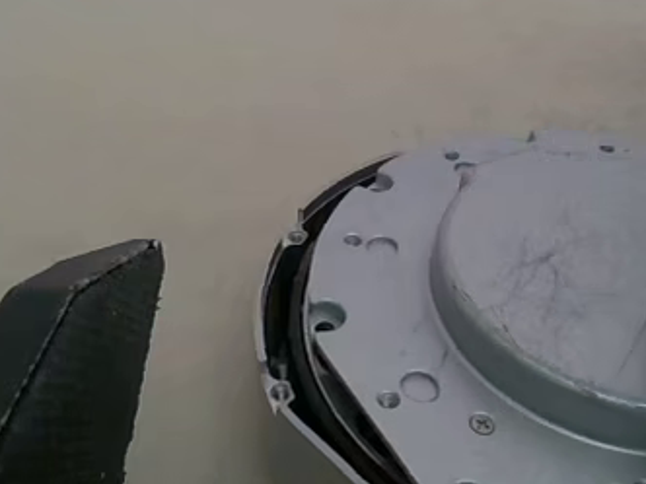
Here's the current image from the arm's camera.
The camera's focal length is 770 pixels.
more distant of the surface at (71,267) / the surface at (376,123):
the surface at (376,123)
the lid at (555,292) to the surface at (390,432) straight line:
1.2 inches
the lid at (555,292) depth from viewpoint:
4.1 inches
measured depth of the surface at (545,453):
3.7 inches
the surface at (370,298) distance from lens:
4.4 inches
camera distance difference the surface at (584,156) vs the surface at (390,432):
1.7 inches
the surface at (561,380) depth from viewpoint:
3.7 inches
